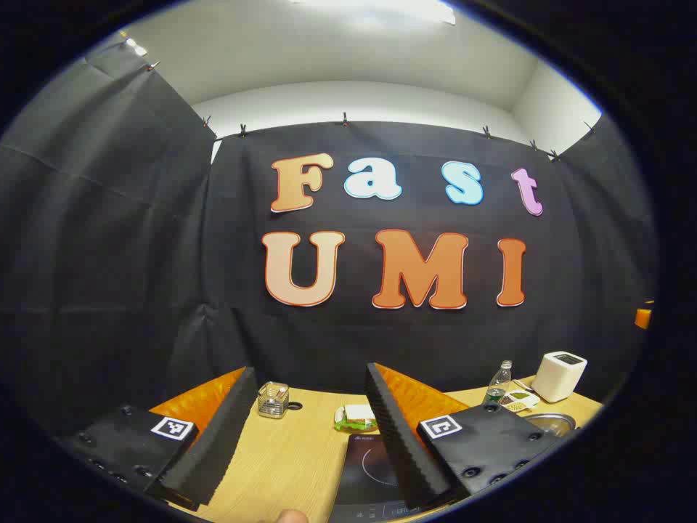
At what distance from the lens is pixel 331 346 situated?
0.770m

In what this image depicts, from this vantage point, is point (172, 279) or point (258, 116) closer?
point (172, 279)

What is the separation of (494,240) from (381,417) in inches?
36.44

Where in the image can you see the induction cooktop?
(367, 465)

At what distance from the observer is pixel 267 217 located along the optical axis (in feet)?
2.889

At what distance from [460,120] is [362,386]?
152.3cm

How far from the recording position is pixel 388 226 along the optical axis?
0.827m

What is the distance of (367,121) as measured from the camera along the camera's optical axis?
3.092ft

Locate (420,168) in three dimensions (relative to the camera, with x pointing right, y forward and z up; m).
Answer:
(0.315, 0.864, 0.432)

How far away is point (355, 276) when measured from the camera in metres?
0.802

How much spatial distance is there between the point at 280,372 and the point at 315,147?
1.092 metres

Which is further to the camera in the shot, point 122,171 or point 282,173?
point 282,173

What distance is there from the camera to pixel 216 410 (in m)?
0.075

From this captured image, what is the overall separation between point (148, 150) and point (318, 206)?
0.678 meters

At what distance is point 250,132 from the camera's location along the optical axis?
0.977 metres

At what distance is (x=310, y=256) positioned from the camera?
0.831 metres

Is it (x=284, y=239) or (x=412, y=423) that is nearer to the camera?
(x=412, y=423)

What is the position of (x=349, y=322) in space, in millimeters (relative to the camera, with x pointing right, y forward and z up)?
(9, 778, -236)
